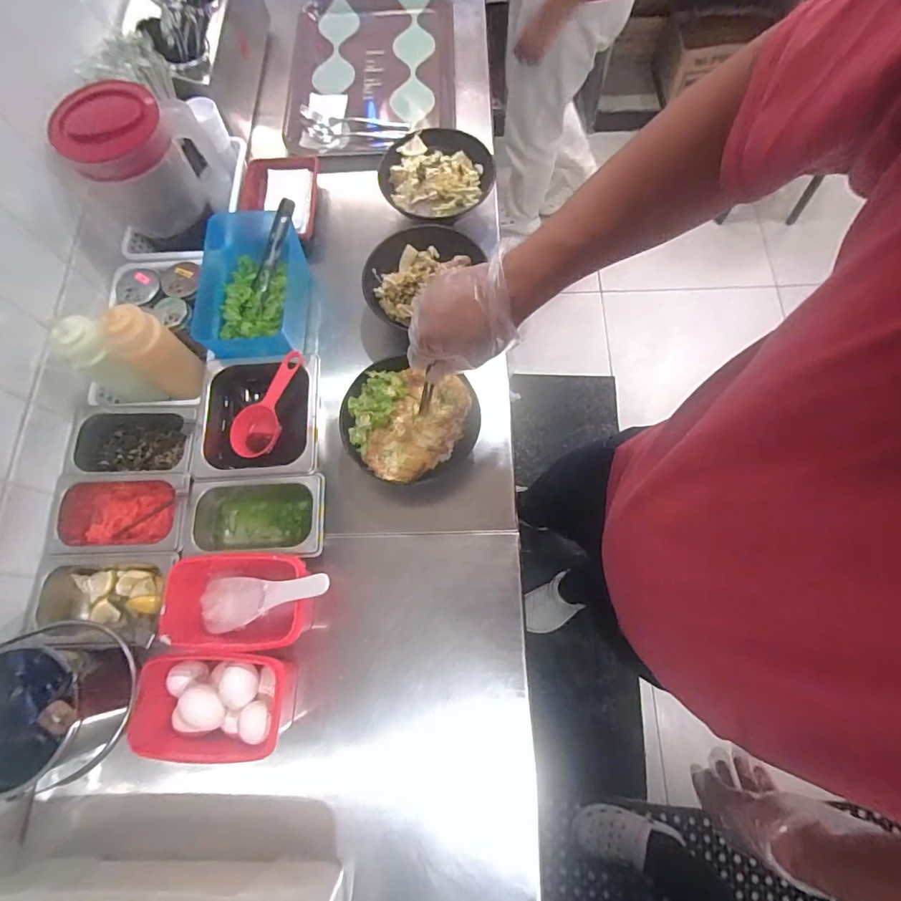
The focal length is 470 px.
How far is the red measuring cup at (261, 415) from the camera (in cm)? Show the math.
Endpoints: (294, 351), (241, 457)
True size ≈ 16.4 cm
Apparent size = √((294 − 241)² + (457 − 351)²) = 119 px
Distance = focal length × true size ÷ apparent size = 470 × 16.4 ÷ 119 = 64.8 cm
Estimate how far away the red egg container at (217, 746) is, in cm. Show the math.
Endpoints: (134, 708), (292, 708)
True size ≈ 18.3 cm
Apparent size = 292 − 134 = 158 px
Distance = focal length × true size ÷ apparent size = 470 × 18.3 ÷ 158 = 54.4 cm
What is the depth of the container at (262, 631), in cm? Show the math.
Endpoints: (162, 603), (312, 603)
True size ≈ 18.3 cm
Apparent size = 312 − 162 = 150 px
Distance = focal length × true size ÷ apparent size = 470 × 18.3 ÷ 150 = 57.3 cm
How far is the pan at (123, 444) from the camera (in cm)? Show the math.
Endpoints: (73, 440), (191, 440)
True size ≈ 16.4 cm
Apparent size = 191 − 73 = 118 px
Distance = focal length × true size ÷ apparent size = 470 × 16.4 ÷ 118 = 65.3 cm
